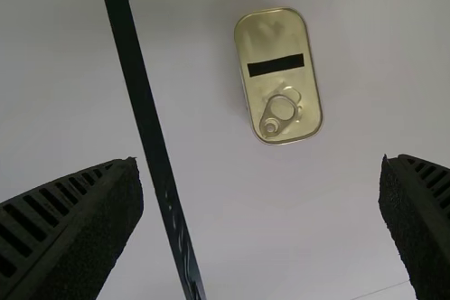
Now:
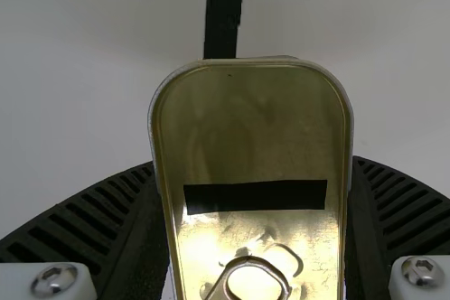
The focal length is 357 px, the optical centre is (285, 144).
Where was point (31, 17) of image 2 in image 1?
out of view
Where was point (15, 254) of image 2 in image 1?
on the gripper
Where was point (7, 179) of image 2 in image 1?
out of view
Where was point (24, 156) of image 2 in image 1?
[1, 125]
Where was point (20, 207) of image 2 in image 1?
[7, 164]
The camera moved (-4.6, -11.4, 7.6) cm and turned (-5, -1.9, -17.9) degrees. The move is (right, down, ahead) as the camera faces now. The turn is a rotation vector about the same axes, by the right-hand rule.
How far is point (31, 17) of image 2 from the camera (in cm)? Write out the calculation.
Same point in image 1: out of view, so can't triangulate
Estimated depth: about 19.3 cm
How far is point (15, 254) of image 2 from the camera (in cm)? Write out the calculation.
Same point in image 1: it moves with the camera, so can't triangulate
Estimated depth: about 7.4 cm
